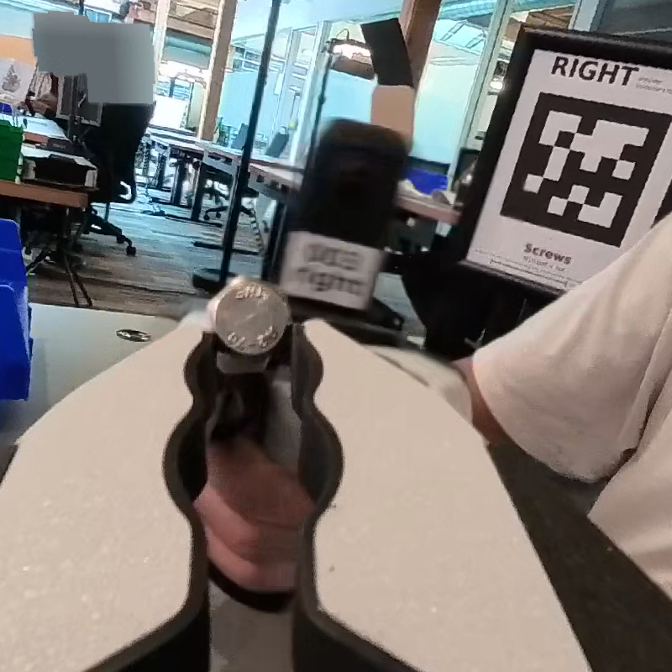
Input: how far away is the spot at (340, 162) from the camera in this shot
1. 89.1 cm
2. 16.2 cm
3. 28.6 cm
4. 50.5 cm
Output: 3. 28.6 cm
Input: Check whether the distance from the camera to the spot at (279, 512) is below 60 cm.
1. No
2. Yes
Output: 2. Yes
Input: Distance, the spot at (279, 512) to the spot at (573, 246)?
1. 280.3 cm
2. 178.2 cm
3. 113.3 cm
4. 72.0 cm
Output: 4. 72.0 cm
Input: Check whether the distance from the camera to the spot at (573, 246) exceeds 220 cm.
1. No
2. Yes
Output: 1. No
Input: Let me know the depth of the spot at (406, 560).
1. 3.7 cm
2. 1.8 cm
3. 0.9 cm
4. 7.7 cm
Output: 4. 7.7 cm
